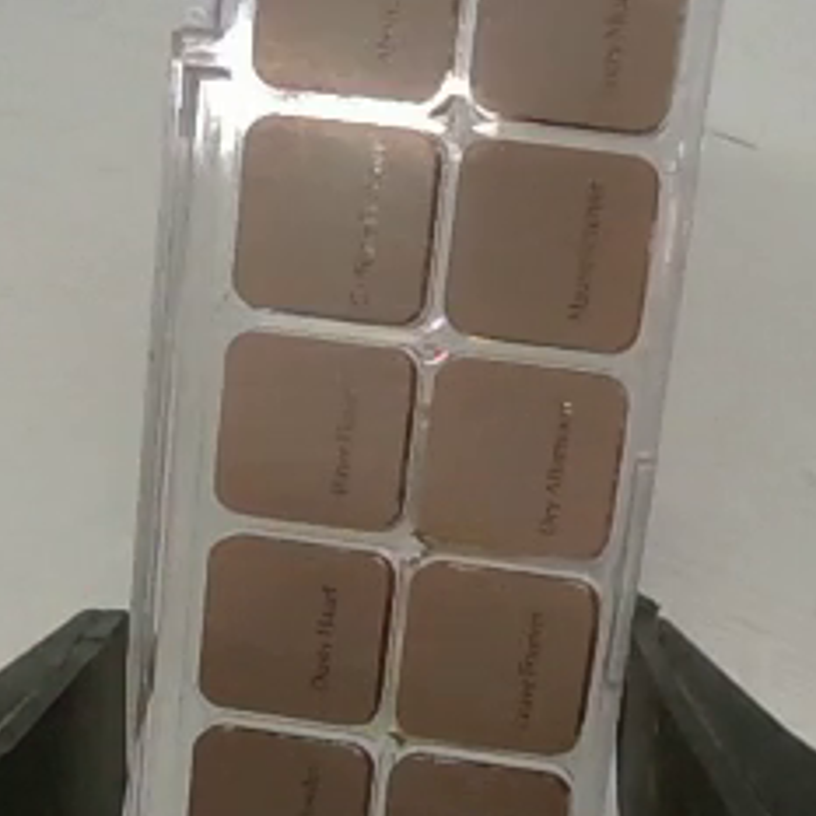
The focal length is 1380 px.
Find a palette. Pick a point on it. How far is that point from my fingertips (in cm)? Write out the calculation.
Where the fingertips would meet: at (377, 647), depth ~ 14.9 cm
Palette: at (439, 78), depth ~ 12.8 cm
Forward = object depth - fingertip depth = 12.8 - 14.9 = -2.1 cm
Right of the fingertips ~ 0.7 cm
Down from the fingertips ~ -5.5 cm
Total distance = sqrt(forward**2 + right**2 + down**2) = sqrt((-2.1)**2 + 0.7**2 + (-5.5)**2) = 5.9 cm
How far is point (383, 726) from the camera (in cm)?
13.9
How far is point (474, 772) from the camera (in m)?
0.140
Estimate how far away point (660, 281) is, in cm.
13.0
